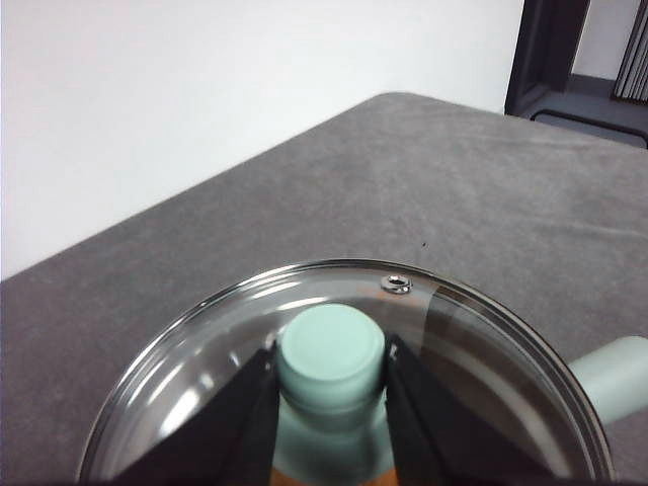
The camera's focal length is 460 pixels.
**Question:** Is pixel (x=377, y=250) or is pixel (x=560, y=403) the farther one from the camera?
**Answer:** pixel (x=377, y=250)

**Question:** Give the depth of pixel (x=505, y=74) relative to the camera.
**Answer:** approx. 49.1 inches

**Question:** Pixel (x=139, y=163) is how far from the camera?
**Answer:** approx. 20.0 inches

